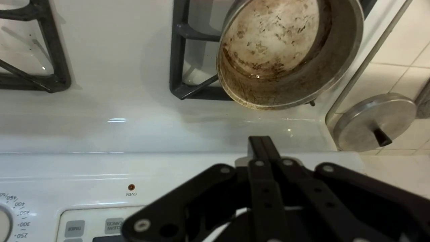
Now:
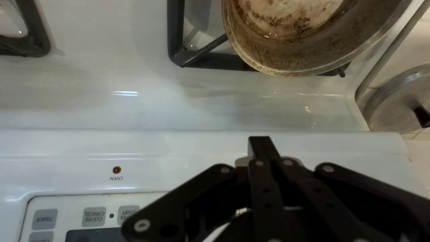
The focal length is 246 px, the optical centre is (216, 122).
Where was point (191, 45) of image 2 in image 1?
[189, 80]
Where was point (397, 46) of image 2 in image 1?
[355, 81]
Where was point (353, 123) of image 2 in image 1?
[324, 143]
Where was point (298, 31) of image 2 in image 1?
[275, 72]
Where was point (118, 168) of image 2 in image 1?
[132, 186]
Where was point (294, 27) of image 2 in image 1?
[271, 70]
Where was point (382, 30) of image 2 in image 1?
[336, 77]
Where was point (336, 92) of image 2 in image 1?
[310, 117]
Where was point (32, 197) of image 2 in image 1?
[64, 211]
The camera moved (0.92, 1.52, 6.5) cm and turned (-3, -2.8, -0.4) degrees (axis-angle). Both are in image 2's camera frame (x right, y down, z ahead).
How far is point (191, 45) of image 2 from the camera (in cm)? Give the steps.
In image 1: (189, 80)
Lens distortion: small
Corrected for the turn = (189, 80) rotated by (3, 2.8, 0.4) degrees = (201, 67)
Disparity in y = 67 − 45 = 22 px
Pixels from centre = 67 − 122 = -55 px
Depth = (focal length × move down − pixels from centre × move ahead) / disparity = (246 × 1.52 − (-55) × 6.5) / 22 = (373.92 − (-357.5)) / 22 = 731.42 / 22 = 33.2 cm
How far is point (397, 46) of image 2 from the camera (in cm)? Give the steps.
In image 1: (355, 81)
Lens distortion: small
Corrected for the turn = (355, 81) rotated by (3, 2.8, 0.4) degrees = (373, 67)
Disparity in x = 373 − 397 = -24 px
Pixels from centre = 373 − 216 = 157 px
Depth = (focal length × move right − pixels from centre × move ahead) / disparity = (246 × 0.92 − 157 × 6.5) / (-24) = (226.32 − 1020.5) / (-24) = -794.18 / (-24) = 33.1 cm
